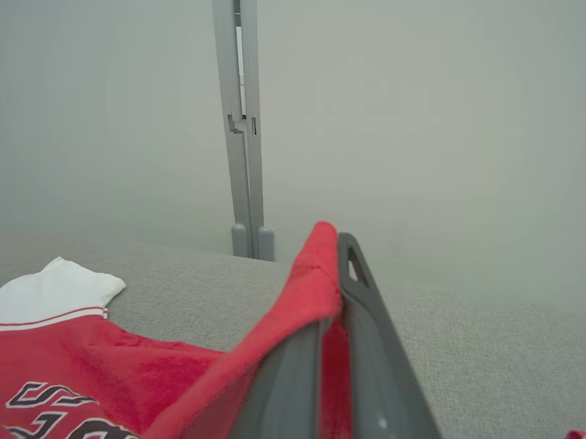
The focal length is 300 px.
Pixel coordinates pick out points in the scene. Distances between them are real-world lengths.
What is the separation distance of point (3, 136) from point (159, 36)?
0.521 meters

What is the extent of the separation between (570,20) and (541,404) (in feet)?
1.911

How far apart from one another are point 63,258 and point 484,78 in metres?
0.727

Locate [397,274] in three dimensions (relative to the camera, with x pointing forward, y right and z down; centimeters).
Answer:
(73.7, 26.2, 13.7)

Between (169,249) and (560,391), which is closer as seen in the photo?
(560,391)

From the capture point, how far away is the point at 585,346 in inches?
12.26

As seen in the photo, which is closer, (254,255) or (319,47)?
(319,47)

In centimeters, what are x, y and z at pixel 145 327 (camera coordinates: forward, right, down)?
(32.3, -15.1, 11.1)

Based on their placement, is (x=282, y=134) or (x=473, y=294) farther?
(x=282, y=134)

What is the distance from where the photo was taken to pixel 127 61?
62.8cm

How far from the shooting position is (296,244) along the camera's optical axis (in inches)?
30.08

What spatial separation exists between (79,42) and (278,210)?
0.529m

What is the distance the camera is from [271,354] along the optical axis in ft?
0.217

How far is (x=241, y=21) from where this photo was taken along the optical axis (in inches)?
21.74

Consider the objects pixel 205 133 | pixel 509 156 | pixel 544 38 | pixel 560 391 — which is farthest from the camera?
pixel 205 133

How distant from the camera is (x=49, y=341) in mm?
291

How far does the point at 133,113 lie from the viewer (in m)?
0.681

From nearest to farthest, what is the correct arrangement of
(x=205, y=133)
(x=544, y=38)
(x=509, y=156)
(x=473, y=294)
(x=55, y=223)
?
1. (x=473, y=294)
2. (x=544, y=38)
3. (x=509, y=156)
4. (x=205, y=133)
5. (x=55, y=223)

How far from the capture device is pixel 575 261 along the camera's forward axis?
62.8 cm

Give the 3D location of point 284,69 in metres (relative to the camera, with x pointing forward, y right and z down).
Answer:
(0.574, -0.017, -0.286)

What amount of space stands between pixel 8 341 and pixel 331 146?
1.790 feet

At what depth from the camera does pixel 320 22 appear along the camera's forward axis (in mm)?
523

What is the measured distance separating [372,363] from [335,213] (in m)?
0.642
